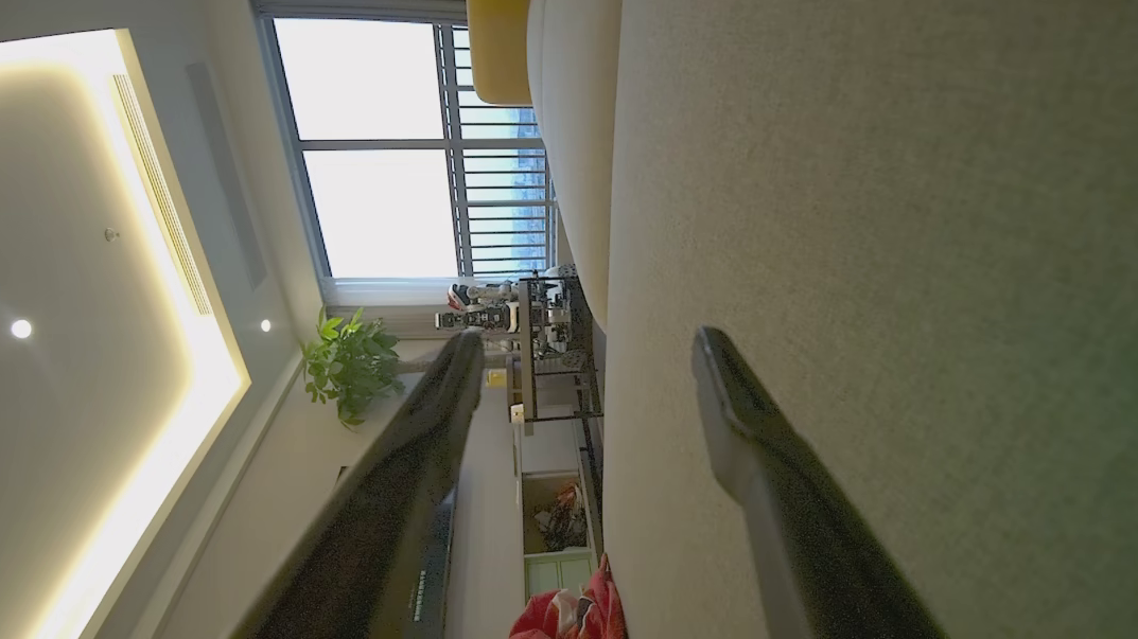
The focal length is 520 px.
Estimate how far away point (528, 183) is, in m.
4.28
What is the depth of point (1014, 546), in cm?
11.0
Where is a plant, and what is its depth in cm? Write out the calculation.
Location: (349, 365)
Edges: (308, 392), (384, 332)
Apparent size = √((384 - 308)² + (392 - 332)²) = 97 px
True size ≈ 67.9 cm
Distance from the camera = focal length × true size / apparent size = 520 × 67.9 / 97 = 364.0 cm
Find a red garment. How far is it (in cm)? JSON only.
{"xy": [590, 610], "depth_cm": 49.7}
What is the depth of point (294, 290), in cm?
408.7
